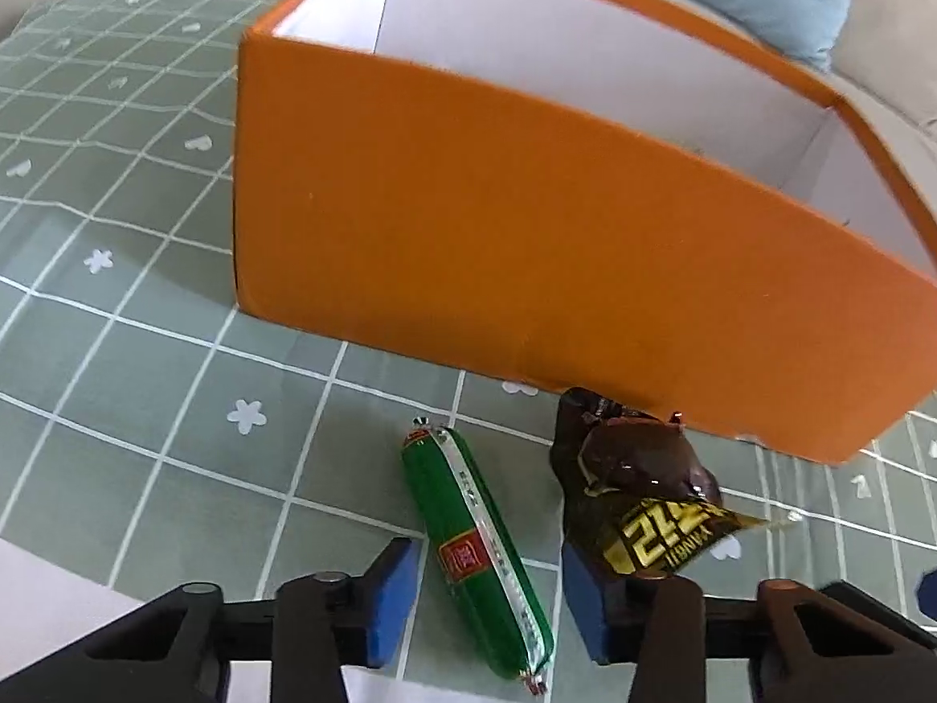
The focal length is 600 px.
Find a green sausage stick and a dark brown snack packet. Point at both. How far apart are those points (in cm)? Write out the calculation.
Green sausage stick: at (484, 573), depth ≈ 17.2 cm
Dark brown snack packet: at (645, 508), depth ≈ 18.2 cm
Offset in the image plane ≈ 5.3 cm
Depth offset = 18.2 - 17.2 = 1.0 cm
Total distance = √(offset in the image plane² + depth offset²) = √(5.3² + 1.0²) = 5.4 cm
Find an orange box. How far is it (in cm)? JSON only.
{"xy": [507, 163], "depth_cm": 15.7}
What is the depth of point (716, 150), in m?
0.353
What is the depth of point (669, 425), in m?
0.211
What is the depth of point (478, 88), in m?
0.139
